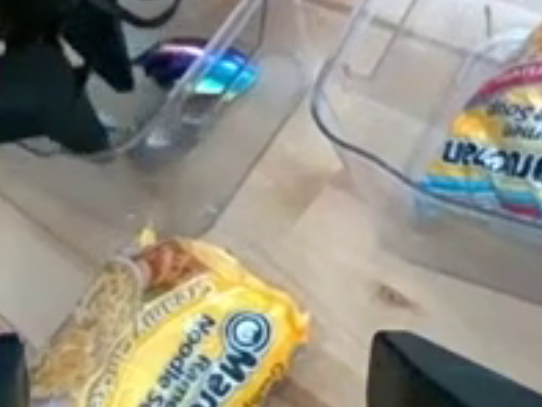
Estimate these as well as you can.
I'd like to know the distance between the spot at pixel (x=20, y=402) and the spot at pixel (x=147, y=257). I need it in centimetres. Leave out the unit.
35.1
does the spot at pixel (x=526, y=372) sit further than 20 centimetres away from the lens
yes
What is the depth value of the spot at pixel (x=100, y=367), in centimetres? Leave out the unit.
40.7
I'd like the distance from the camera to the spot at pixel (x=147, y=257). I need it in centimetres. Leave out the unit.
44.2
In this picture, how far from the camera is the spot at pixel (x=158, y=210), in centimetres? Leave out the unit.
50.1
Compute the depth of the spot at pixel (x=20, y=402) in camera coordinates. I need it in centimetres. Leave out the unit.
9.3
